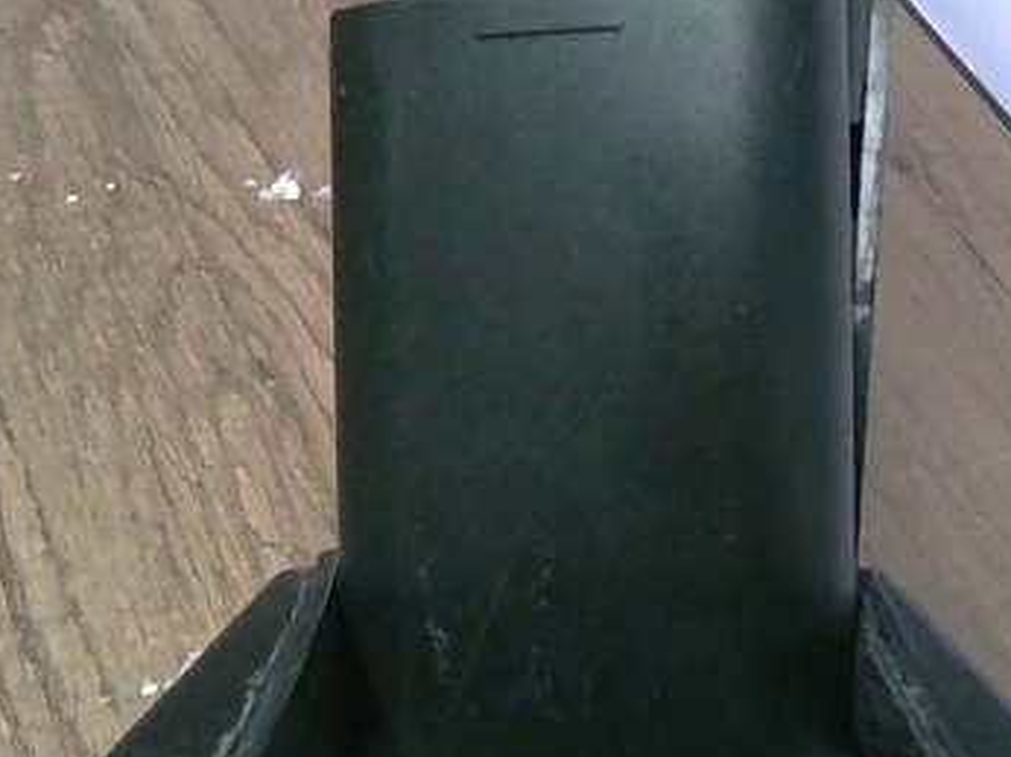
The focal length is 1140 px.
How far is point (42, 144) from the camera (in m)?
0.343
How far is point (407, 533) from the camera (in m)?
0.082
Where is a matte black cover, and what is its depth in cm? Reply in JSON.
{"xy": [597, 214], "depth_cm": 8.0}
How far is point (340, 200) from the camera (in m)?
0.086
